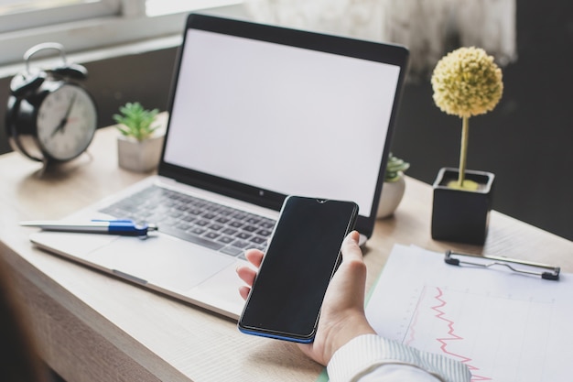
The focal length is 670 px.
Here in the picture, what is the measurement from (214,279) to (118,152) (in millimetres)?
458

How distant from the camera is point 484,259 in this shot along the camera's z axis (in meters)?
0.89

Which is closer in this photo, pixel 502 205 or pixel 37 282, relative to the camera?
pixel 37 282

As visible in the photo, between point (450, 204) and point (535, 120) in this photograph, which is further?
point (535, 120)

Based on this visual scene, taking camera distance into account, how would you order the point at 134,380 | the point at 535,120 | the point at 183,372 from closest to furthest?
1. the point at 183,372
2. the point at 134,380
3. the point at 535,120

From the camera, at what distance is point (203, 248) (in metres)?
0.92

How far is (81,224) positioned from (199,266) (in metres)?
0.21

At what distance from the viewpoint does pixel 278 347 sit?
0.74 meters

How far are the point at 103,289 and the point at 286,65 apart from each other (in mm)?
420

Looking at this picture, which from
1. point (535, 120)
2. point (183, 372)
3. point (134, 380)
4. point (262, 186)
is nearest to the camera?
point (183, 372)

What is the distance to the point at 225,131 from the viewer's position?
1.07m

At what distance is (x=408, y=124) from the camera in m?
1.97

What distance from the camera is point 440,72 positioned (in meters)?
0.91

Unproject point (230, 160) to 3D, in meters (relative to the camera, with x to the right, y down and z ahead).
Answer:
(-0.09, -0.05, 1.06)

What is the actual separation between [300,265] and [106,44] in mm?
1075

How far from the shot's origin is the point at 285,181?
3.29ft

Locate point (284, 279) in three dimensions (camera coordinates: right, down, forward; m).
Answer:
(0.00, 0.10, 0.77)

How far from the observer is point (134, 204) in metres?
1.05

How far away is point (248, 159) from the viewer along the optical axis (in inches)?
41.0

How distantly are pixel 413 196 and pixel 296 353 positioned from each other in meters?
0.47

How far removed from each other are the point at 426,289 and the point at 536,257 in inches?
8.1

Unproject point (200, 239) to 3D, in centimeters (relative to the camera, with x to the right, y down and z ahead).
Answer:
(-12, 7, 95)
